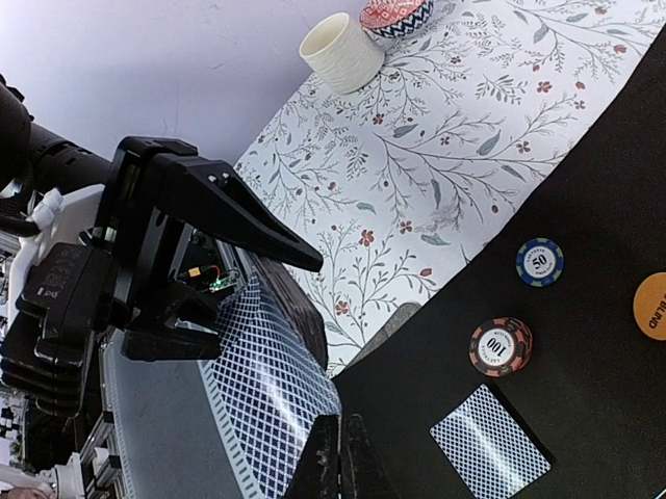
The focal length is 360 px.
Along the camera's viewing axis, pixel (106, 486) is 56.3 cm out.
Along the camera's viewing axis, pixel (189, 254) is 50.0 cm out.
Measured point to point, pixel (311, 212) and pixel (605, 359) are 35.4 cm apart.
Weighing pixel (402, 258) against pixel (245, 51) for camera distance, the nearer is pixel (402, 258).
The depth of pixel (311, 212) is 44.0 cm.
Pixel (52, 291) lies at roughly 7.2 cm from the camera.
Measured from the camera, pixel (605, 359) is 19.2 cm away.
The Euclidean distance from pixel (106, 486) to pixel (52, 291) measures 85.1 cm.
